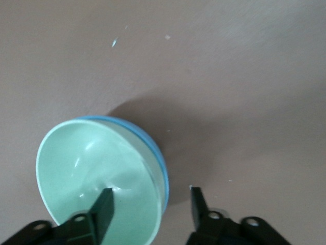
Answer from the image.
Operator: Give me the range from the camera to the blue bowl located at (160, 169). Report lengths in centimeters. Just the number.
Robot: 17.9
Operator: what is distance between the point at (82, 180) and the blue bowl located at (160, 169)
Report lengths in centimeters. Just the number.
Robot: 9.2
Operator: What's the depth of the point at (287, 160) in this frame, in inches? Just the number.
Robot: 7.9
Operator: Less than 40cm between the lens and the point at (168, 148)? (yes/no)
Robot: Yes
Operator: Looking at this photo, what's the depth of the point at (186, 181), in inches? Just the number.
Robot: 9.0
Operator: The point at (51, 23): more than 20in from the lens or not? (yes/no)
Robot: No
